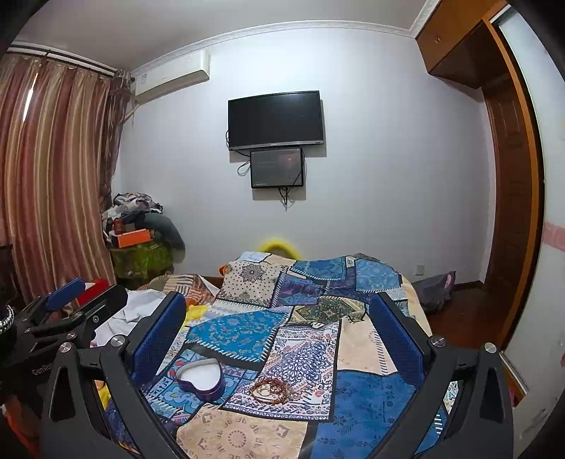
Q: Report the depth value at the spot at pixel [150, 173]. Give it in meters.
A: 1.844 m or so.
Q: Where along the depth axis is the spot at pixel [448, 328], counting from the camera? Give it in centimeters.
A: It's roughly 111.4 cm from the lens.
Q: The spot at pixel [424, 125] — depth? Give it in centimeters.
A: I'd estimate 133.6 cm.
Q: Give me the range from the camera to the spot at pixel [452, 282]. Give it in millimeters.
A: Looks like 1266 mm.
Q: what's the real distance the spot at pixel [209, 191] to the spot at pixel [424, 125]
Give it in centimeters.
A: It comes to 192.9 cm.
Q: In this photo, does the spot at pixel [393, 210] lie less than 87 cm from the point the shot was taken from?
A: no
